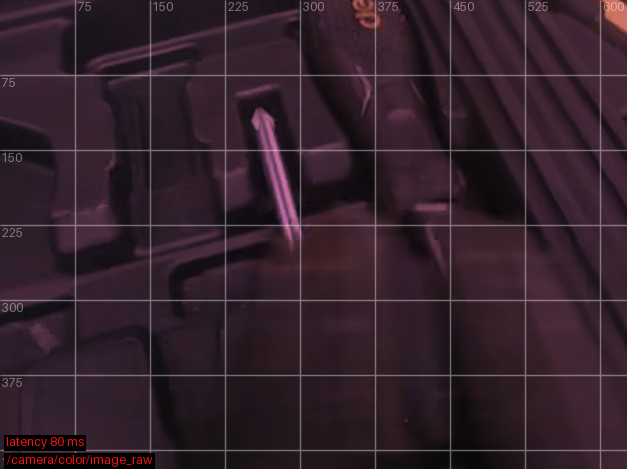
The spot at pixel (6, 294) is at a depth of 6 inches.
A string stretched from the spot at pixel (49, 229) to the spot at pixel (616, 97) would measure 5 inches.
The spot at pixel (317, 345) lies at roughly 3 inches from the camera.
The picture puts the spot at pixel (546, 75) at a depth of 6 inches.
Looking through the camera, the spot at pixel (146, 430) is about 5 inches away.
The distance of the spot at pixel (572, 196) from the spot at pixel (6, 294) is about 5 inches.
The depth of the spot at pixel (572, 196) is 5 inches.
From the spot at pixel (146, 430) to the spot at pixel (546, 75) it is 4 inches.
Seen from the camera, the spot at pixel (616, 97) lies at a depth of 6 inches.
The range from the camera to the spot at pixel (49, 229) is 6 inches.
